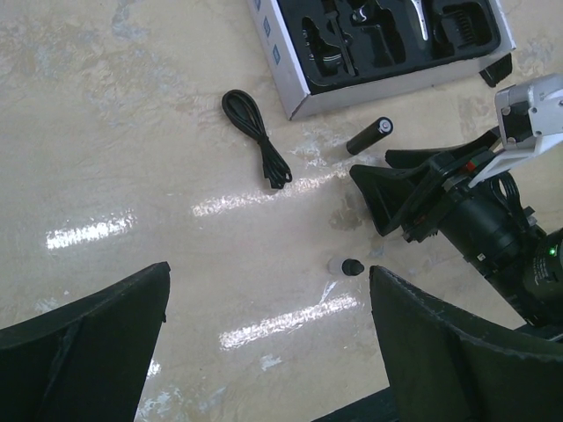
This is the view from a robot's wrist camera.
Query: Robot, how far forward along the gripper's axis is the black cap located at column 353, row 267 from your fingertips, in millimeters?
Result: 97 millimeters.
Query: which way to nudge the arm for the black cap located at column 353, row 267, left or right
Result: Confirmed: right.
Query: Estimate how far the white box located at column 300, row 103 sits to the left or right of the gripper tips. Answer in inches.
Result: Approximately 0.9 inches right.
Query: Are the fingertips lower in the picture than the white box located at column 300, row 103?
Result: Yes.
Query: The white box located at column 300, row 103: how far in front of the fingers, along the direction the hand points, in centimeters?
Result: About 21.6 centimeters.
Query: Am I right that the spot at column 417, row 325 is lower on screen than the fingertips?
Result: Yes.
